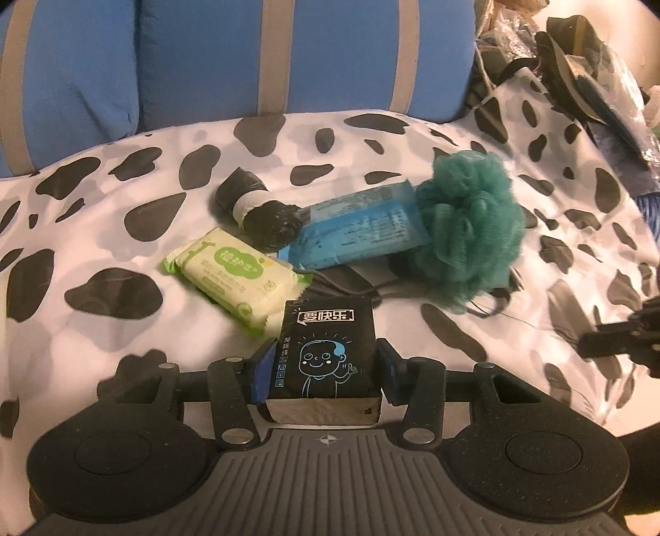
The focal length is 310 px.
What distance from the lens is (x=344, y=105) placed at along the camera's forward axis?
1.393ft

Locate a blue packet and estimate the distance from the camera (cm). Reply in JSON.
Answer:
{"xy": [359, 227], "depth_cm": 24.9}

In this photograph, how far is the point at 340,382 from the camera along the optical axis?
0.115 meters

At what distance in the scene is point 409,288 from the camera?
0.250 meters

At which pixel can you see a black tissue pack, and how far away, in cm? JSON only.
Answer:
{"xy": [326, 355], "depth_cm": 12.6}

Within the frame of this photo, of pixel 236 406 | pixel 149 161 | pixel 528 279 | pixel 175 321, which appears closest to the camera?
pixel 236 406

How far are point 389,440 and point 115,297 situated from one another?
0.742ft

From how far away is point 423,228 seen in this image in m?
0.228

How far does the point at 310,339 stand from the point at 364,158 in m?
0.305

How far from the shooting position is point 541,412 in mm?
58

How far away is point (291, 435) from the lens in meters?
0.061

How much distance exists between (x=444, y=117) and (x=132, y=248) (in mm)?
562

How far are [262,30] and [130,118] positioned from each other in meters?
0.215

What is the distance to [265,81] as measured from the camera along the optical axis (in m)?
0.357

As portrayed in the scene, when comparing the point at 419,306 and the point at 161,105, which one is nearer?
the point at 419,306

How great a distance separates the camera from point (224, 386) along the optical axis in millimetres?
80

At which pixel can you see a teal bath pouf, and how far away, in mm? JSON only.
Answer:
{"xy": [470, 231], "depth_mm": 196}

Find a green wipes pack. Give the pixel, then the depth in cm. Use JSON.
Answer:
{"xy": [235, 276], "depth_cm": 21.4}

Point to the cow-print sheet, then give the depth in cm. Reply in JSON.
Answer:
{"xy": [103, 215], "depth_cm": 22.6}

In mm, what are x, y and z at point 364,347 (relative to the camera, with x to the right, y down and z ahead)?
(16, 31, 128)

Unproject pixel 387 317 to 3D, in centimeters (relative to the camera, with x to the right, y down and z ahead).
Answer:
(4.6, 3.2, 23.0)

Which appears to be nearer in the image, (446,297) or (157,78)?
(446,297)
